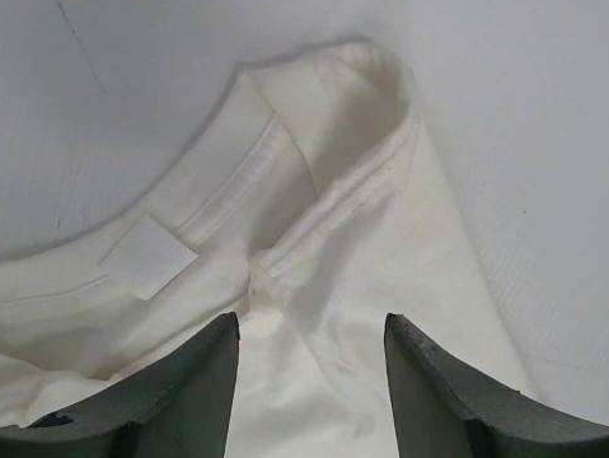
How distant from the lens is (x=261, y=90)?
204mm

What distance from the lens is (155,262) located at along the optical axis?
21.2 cm

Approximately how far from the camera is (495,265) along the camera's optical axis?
0.252 m

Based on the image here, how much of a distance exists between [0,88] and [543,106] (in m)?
0.228

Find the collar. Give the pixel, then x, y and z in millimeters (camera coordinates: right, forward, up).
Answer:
(287, 144), at (-7, 213, 35)

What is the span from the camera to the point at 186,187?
0.207m

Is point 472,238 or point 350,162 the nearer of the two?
point 350,162

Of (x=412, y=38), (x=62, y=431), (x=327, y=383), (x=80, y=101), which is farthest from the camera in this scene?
(x=327, y=383)

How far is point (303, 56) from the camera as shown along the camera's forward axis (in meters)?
0.204

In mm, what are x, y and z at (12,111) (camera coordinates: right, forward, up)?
(-107, 186, 43)

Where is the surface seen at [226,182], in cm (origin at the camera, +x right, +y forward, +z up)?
(-3.2, 21.1, 1.9)

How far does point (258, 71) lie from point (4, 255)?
4.86 inches

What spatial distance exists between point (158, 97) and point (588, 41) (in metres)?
0.194

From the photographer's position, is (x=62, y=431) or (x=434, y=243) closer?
(x=62, y=431)

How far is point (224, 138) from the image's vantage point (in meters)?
0.206

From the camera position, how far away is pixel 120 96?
0.635ft

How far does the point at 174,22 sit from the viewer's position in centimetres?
19.2

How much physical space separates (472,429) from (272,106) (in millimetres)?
164
